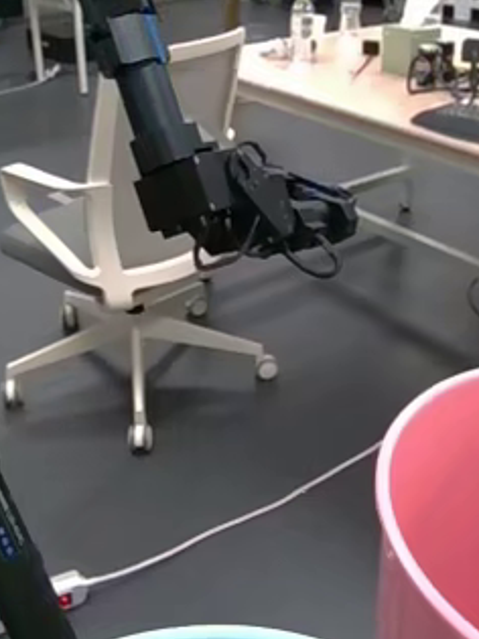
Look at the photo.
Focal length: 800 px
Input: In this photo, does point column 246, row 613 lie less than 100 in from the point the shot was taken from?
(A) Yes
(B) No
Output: (A)
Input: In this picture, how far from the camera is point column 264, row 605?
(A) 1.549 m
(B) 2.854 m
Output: (A)
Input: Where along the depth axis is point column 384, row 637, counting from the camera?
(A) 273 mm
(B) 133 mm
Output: (A)
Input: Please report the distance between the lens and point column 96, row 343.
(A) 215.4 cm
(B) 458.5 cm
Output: (A)
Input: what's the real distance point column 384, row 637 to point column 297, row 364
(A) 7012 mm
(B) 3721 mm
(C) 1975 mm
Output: (C)
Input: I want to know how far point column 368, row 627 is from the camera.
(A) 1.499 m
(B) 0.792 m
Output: (A)
